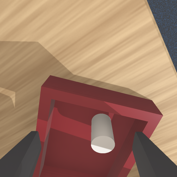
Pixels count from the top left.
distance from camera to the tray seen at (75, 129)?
115 mm.
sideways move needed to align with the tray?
Left by 10 mm.
